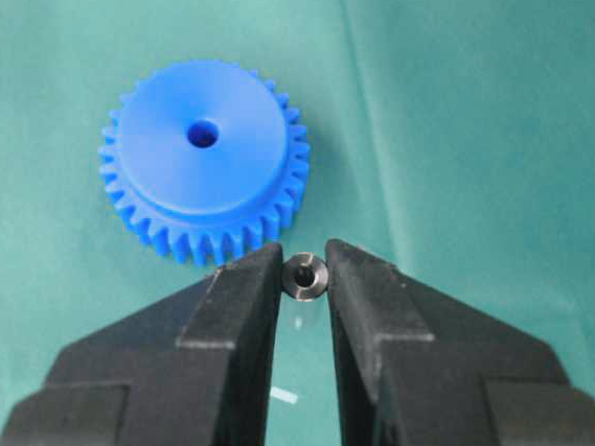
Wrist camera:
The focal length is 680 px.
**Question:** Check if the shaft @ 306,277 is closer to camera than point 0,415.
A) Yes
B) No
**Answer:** A)

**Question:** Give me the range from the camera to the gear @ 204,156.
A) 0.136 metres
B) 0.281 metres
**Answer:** B)

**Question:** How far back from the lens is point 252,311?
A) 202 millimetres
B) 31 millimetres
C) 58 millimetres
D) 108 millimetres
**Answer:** D)

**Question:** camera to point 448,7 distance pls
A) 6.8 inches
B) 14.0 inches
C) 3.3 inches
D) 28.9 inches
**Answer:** B)

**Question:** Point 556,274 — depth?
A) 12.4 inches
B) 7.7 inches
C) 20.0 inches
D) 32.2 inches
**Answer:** A)

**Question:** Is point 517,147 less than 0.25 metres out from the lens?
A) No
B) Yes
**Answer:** A)

